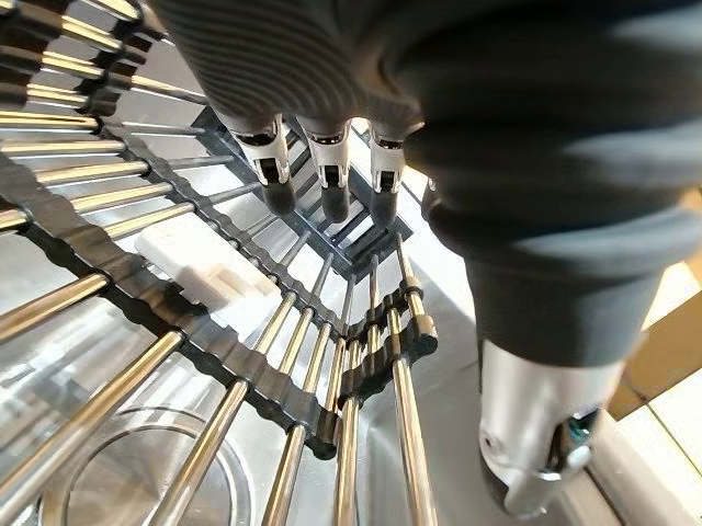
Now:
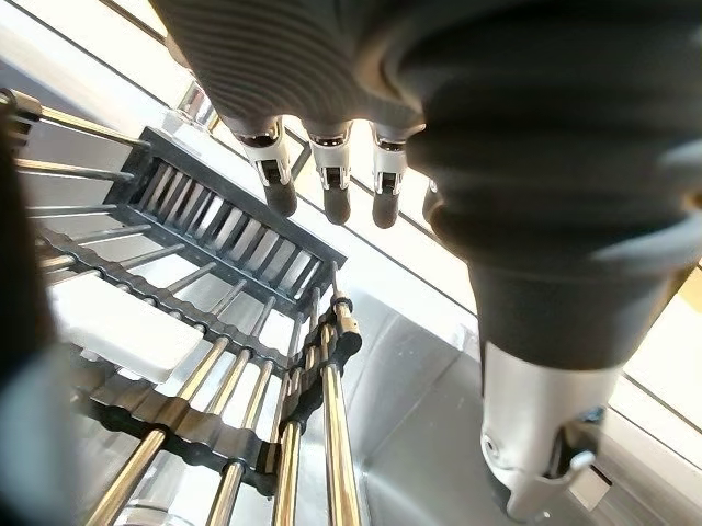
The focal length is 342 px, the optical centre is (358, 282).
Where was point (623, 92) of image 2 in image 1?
on the gripper
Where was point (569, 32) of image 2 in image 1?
on the gripper
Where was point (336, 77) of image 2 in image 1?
on the gripper
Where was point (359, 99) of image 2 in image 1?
on the gripper
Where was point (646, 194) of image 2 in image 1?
on the gripper
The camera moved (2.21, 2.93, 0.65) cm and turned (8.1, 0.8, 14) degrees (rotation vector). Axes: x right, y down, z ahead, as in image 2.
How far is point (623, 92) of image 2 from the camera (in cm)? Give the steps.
In image 1: it moves with the camera, so can't triangulate
Depth by eye ≈ 4.3 cm
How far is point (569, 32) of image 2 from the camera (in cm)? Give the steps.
In image 1: it moves with the camera, so can't triangulate
Depth by eye ≈ 4.1 cm
